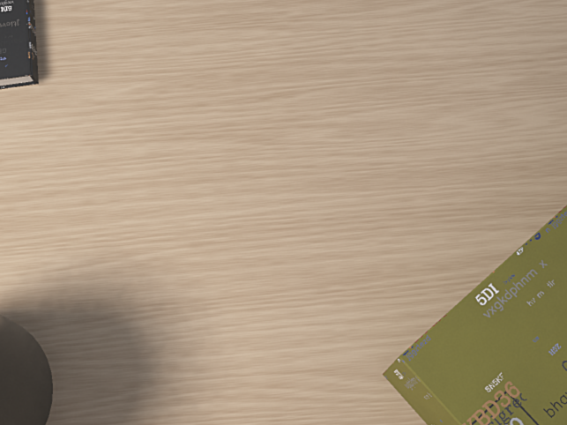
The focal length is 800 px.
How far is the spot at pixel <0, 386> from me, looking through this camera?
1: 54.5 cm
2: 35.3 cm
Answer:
2: 35.3 cm
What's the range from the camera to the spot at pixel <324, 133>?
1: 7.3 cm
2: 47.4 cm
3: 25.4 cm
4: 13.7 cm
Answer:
2: 47.4 cm
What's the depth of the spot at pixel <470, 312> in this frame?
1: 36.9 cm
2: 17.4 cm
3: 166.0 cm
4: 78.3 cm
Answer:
1: 36.9 cm
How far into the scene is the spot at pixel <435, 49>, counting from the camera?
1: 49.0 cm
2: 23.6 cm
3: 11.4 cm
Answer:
1: 49.0 cm
